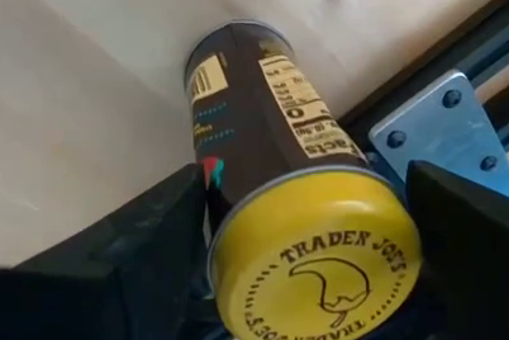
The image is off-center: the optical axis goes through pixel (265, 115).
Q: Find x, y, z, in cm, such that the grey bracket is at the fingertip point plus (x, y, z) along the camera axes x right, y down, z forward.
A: 7.3, -1.1, 8.5
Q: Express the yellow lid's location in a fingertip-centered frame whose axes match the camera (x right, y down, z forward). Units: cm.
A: 0.1, 1.1, -2.5
